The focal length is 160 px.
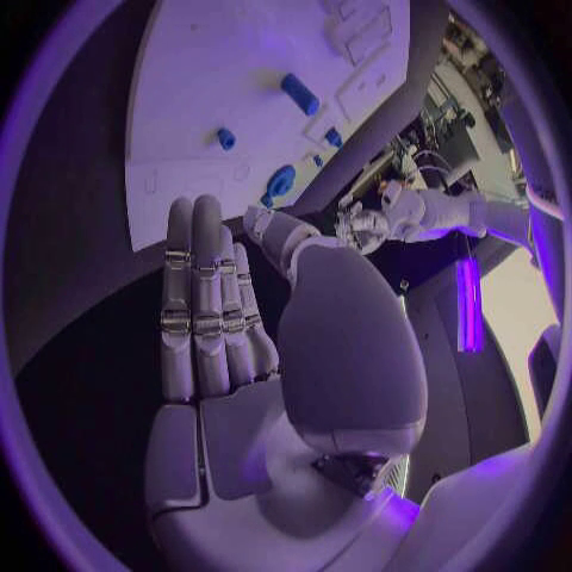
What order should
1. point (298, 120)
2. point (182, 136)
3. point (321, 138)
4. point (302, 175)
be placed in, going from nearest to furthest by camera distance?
point (182, 136), point (298, 120), point (321, 138), point (302, 175)

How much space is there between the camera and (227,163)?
0.16 metres

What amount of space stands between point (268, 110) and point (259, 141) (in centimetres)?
3.8

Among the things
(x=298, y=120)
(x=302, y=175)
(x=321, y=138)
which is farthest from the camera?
(x=302, y=175)

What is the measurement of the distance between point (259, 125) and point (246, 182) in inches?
3.36

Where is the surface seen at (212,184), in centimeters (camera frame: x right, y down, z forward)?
(-8.7, -10.3, 17.6)

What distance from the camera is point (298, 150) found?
0.757ft

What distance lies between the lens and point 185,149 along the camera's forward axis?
0.356 feet

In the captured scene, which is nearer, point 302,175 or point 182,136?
point 182,136

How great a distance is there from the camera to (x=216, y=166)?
0.15 metres

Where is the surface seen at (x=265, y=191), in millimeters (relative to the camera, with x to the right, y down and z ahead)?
(-31, -141, 278)

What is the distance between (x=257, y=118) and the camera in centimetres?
13.2

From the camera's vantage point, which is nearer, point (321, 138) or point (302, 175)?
point (321, 138)

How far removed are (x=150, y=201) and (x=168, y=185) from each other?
0.02 metres

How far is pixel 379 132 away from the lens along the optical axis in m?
0.35

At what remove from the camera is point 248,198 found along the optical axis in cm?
26.0

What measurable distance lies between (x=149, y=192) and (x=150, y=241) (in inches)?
2.77

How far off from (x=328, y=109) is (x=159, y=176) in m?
0.23

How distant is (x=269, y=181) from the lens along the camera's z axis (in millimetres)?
255

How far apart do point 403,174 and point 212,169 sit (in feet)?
6.93

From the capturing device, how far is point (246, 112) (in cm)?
11.7

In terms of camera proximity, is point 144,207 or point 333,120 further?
point 333,120

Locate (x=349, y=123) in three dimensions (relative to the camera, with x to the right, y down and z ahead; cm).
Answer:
(13.2, -25.1, 23.2)
